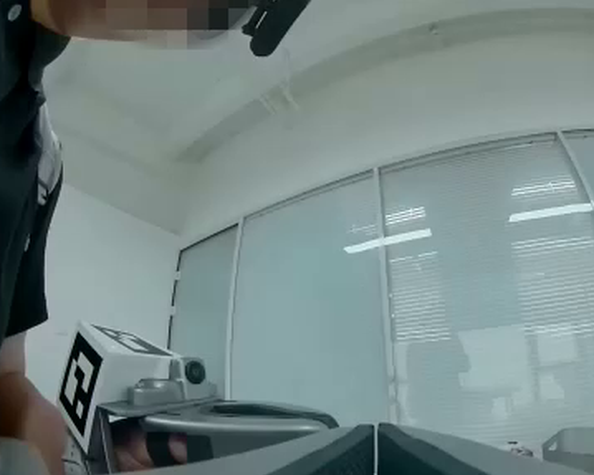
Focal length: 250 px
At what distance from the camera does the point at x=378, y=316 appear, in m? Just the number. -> 1.083
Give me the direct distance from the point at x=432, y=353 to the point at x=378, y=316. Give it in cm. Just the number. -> 31.0
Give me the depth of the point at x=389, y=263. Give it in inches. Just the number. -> 46.2
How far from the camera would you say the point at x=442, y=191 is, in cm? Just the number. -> 116.9
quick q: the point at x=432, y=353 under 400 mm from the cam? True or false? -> false
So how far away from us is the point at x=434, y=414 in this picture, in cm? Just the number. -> 74.8
